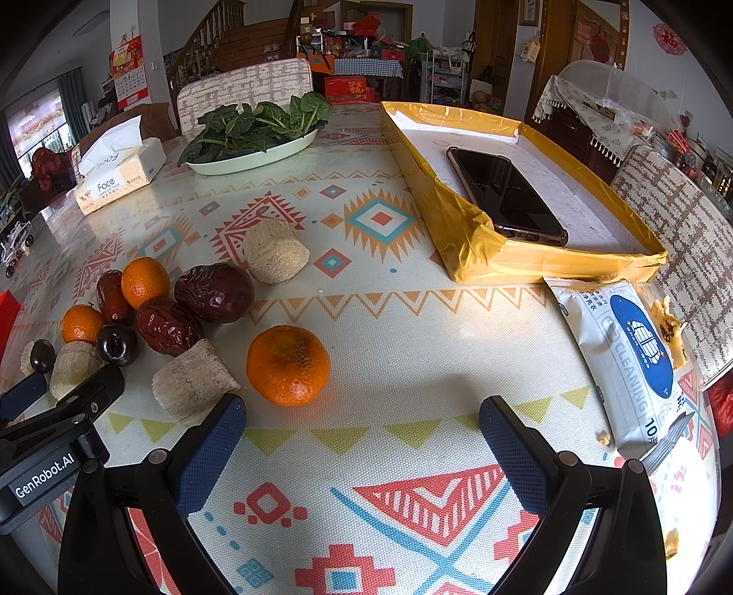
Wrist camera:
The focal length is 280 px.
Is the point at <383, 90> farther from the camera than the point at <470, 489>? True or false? true
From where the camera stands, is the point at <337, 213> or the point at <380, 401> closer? the point at <380, 401>
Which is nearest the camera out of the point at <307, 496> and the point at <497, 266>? the point at <307, 496>
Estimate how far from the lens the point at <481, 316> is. 14.4 centimetres
